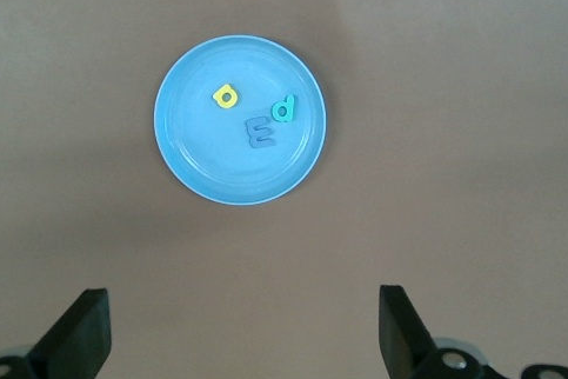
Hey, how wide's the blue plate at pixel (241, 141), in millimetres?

Something like 196 millimetres.

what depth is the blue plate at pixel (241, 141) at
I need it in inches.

Roughly 21.5 inches.

